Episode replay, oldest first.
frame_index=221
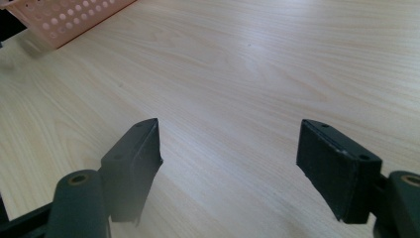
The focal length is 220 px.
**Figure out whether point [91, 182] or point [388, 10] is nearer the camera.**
Point [91, 182].

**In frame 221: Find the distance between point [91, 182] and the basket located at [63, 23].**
16.1 inches.

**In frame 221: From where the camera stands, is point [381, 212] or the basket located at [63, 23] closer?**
Point [381, 212].

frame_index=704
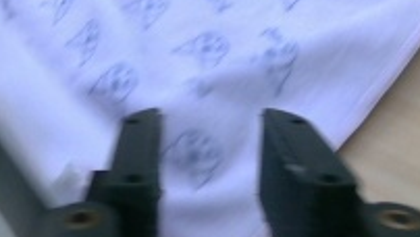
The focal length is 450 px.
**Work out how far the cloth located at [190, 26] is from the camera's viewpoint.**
10.2 inches.

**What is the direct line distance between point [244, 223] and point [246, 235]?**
0.2 inches.

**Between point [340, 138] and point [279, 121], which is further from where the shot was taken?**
Point [340, 138].

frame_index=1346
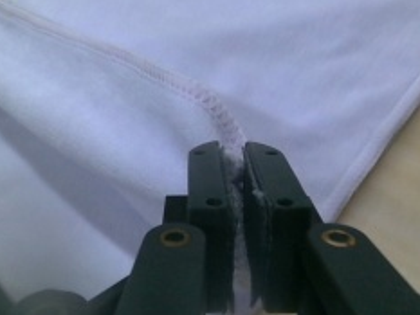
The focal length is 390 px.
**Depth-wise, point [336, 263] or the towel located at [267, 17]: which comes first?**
Point [336, 263].

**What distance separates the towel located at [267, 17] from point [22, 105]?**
6.0 inches.

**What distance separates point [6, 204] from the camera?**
8.1 inches.

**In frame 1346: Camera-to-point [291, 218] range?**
3.0 inches.

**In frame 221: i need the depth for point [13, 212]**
7.2 inches.

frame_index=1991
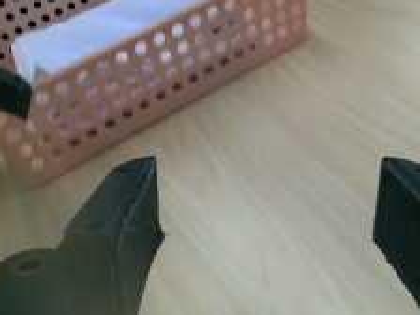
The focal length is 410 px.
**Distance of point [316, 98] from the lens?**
12.5 inches.

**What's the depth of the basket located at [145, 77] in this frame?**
12.2 inches.

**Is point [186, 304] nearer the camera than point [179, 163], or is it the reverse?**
Point [186, 304].

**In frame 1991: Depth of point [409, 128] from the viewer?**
10.8 inches.

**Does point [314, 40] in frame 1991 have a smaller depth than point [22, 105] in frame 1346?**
No.

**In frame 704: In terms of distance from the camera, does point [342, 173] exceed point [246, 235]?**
No.

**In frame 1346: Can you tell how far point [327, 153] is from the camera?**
7.2 inches.

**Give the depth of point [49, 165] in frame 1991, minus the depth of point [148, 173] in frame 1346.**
6.5 inches.

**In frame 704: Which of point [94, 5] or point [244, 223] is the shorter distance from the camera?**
Point [244, 223].

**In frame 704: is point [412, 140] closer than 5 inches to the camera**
No.

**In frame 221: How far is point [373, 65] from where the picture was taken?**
7.7 inches.

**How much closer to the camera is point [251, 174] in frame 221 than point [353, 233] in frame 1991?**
3.0 inches.

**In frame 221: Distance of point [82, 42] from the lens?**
14.4 inches.

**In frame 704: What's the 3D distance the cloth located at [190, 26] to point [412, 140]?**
5.2 inches.

